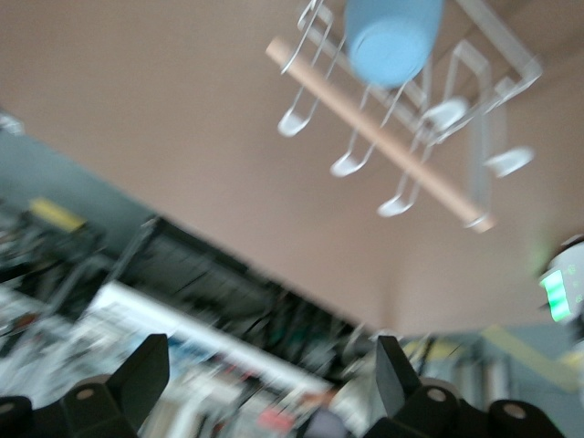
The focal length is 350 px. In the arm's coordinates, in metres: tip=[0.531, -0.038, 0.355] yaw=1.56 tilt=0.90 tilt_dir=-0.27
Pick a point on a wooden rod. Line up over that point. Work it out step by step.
Wooden rod: pixel (379, 137)
Spot straight below the gripper: (352, 116)
Offset right in the picture ≈ 0.022 m
Offset up in the picture ≈ -0.017 m
Picture right, in the arm's axes = (cos(yaw), sin(yaw)) = (cos(1.56), sin(1.56)) = (0.011, 1.000)
Picture up, in the arm's axes = (-sin(yaw), cos(yaw)) = (-1.000, 0.011)
Move = offset right * picture right + offset up * picture up = 0.022 * (0.011, 1.000) + (-0.017) * (-1.000, 0.011) = (0.017, 0.022) m
New position = tip + move = (0.531, -0.038) + (0.017, 0.022) = (0.548, -0.016) m
Distance to move = sqrt(0.017^2 + 0.022^2) = 0.028 m
Lined up before the move (within 0.02 m)? 0.028 >= 0.02, so no
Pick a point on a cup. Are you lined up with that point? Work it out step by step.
Cup: pixel (392, 41)
Spot straight below the gripper: (352, 116)
Offset right in the picture ≈ 0.017 m
Offset up in the picture ≈ 0.054 m
Picture right, in the arm's axes = (cos(yaw), sin(yaw)) = (cos(1.56), sin(1.56)) = (0.011, 1.000)
Picture up, in the arm's axes = (-sin(yaw), cos(yaw)) = (-1.000, 0.011)
Move = offset right * picture right + offset up * picture up = 0.017 * (0.011, 1.000) + 0.054 * (-1.000, 0.011) = (-0.054, 0.018) m
New position = tip + move = (0.531, -0.038) + (-0.054, 0.018) = (0.477, -0.020) m
Distance to move = sqrt((-0.054)^2 + 0.018^2) = 0.057 m
Lined up (within 0.02 m)? 0.057 >= 0.02, so no
